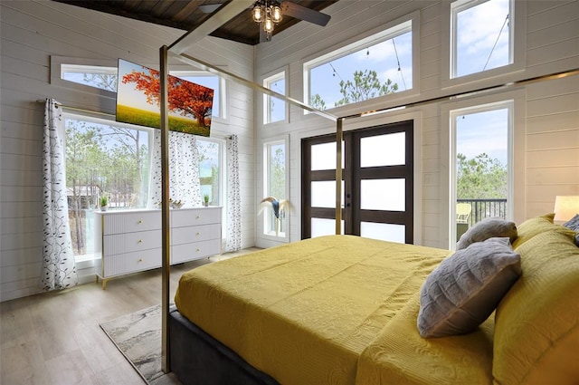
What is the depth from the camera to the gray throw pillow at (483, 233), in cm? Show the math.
Edge pixels: (458, 240), (517, 232)
Real size across the line of sight: about 35.3 cm
Apparent size = sqrt((517 - 458)^2 + (240 - 232)^2) = 60 px
Focal length: about 280 px
Depth = focal length * real size / apparent size = 280 * 35.3 / 60 = 164.7 cm
